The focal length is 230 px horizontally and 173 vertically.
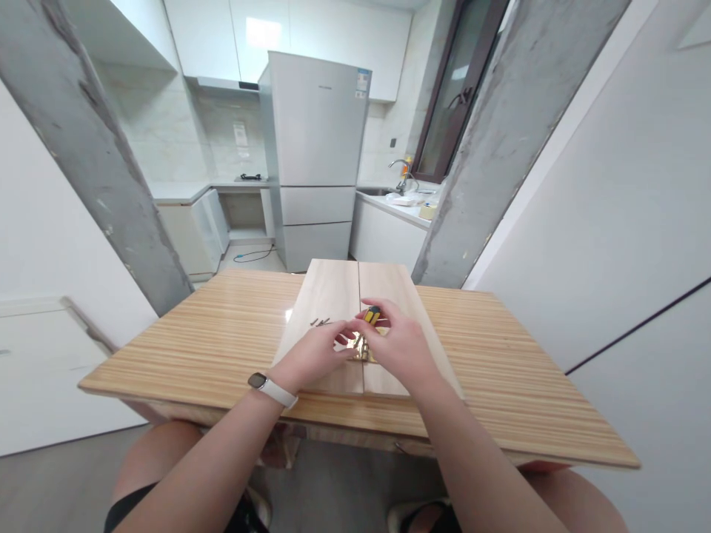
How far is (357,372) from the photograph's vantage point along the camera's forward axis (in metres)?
0.42

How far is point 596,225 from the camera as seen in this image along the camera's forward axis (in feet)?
2.11

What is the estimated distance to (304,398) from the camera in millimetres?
382

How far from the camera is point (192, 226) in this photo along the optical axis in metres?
1.42

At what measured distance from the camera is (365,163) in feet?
9.62

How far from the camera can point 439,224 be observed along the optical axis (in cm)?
91.0

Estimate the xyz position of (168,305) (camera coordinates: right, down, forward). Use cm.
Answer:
(-48.1, 13.3, 55.8)

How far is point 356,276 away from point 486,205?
18.84 inches

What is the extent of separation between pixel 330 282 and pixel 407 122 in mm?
2193

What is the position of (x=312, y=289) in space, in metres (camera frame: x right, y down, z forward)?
(-0.122, 0.087, 0.644)

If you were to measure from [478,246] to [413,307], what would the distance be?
14.45 inches

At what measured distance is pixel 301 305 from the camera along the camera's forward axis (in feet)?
1.91

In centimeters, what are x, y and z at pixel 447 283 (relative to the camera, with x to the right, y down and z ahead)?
(35.1, 8.5, 93.0)

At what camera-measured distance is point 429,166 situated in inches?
81.24

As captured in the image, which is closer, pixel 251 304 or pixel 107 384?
pixel 107 384

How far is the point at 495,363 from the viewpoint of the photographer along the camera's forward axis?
502 millimetres

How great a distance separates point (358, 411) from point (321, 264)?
1.802 ft

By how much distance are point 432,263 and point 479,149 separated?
0.53 meters

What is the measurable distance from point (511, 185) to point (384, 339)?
641 mm
